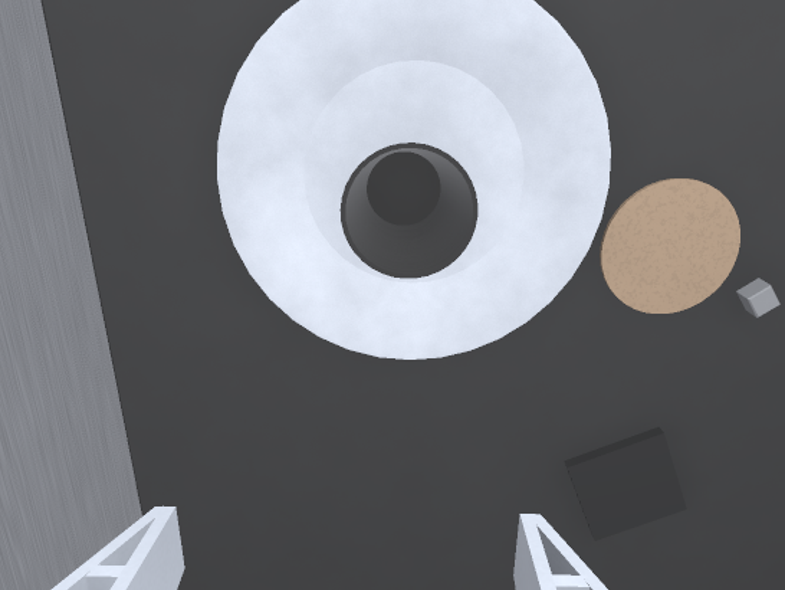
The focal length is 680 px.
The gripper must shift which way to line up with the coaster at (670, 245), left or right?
Right
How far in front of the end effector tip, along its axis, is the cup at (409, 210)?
36.5 centimetres
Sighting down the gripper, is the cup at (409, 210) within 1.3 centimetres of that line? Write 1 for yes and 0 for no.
0
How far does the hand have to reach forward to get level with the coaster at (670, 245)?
37.9 centimetres
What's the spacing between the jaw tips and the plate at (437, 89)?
37.6 centimetres
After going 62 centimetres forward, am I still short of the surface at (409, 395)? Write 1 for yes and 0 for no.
0
